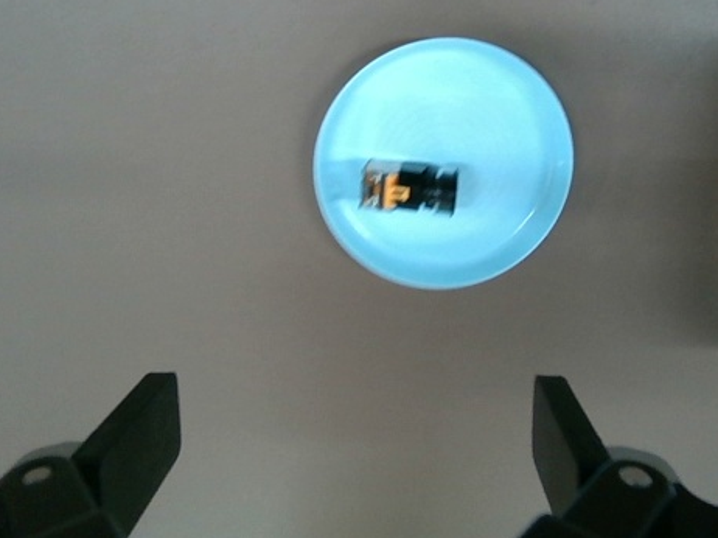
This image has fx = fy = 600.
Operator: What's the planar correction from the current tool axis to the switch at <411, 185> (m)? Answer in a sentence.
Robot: Move the gripper 0.02 m to the right and 0.04 m up.
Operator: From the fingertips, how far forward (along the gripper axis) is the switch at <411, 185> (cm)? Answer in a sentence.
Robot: Projected onto the approach axis, the distance from the fingertips to the switch at <411, 185> comes to 26 cm.
